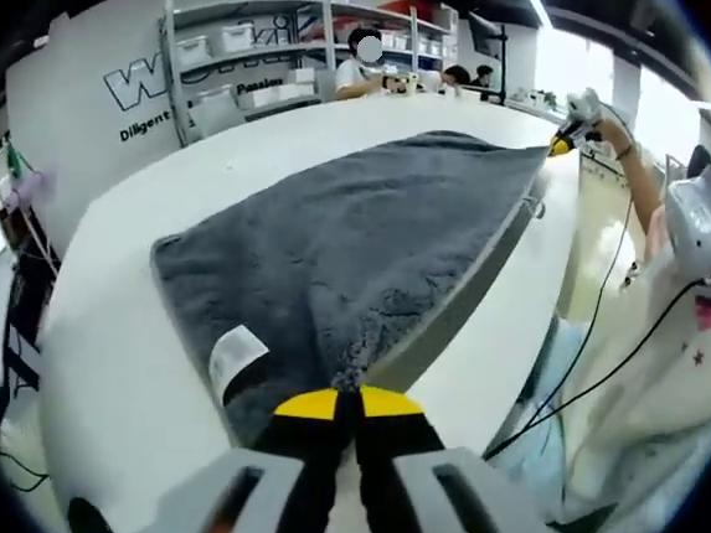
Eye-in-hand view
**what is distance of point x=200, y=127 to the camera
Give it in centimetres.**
117 centimeters

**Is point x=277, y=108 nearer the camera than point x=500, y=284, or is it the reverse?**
point x=500, y=284

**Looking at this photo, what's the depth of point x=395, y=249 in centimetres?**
24 centimeters

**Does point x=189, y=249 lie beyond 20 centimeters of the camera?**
yes

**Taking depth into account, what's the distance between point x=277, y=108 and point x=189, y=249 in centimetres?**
237 centimeters

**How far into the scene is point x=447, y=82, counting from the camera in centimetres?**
198 centimeters

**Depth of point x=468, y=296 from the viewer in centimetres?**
21 centimeters

